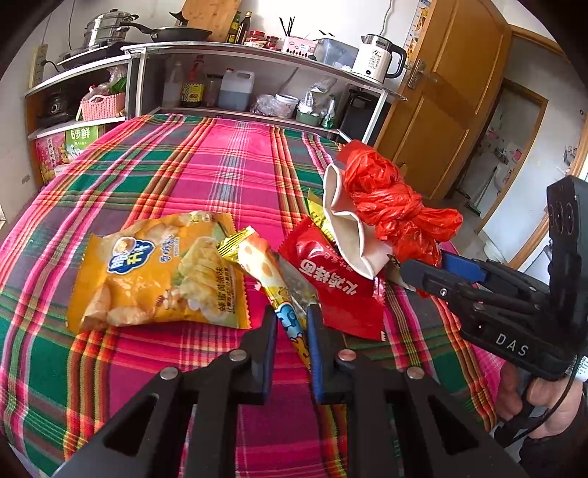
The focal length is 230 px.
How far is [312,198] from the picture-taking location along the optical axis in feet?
0.587

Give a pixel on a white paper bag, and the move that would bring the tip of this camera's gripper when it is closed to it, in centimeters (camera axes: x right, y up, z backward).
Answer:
(349, 235), offset (4.1, 4.7, -2.5)

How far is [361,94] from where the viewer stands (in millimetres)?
1041

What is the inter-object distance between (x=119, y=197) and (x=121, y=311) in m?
0.141

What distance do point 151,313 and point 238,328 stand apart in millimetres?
51

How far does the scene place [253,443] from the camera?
0.263ft

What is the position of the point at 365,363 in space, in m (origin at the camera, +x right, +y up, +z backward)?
(0.027, -0.041, -0.073)

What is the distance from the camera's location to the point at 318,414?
9.9 centimetres

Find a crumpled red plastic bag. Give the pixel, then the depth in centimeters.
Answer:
(390, 202), 13.3 centimeters

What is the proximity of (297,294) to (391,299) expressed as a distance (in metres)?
0.097

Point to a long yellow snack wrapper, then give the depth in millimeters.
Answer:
(262, 266), 115 millimeters

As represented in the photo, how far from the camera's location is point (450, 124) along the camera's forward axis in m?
0.933

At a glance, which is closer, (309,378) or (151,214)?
(309,378)

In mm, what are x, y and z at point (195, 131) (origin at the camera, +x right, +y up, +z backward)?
(-163, 209, -324)

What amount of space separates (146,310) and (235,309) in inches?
2.07

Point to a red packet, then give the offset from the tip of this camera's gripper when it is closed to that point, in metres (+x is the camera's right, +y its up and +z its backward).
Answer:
(331,283), offset (0.031, 0.012, -0.037)

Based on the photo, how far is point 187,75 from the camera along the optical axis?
73.6 centimetres

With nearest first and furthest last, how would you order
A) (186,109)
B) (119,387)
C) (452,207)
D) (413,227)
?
(119,387)
(413,227)
(186,109)
(452,207)

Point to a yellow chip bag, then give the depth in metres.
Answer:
[157,271], 0.112 metres

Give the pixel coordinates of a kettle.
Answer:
(378, 58)

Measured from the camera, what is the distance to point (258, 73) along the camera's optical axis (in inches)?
36.51

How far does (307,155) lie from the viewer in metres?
0.351

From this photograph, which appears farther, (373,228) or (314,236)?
(314,236)
